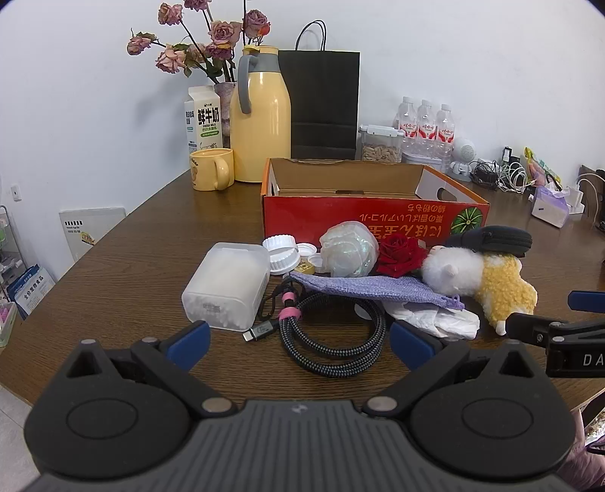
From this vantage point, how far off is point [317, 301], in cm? Approx. 26.6 cm
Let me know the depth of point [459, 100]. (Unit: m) Approx. 0.697 m
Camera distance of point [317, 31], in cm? Approx. 62.7 cm
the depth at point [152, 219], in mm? Approx. 446 mm
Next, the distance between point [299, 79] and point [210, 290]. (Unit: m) Approx. 0.623 m
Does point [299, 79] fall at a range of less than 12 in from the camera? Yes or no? No
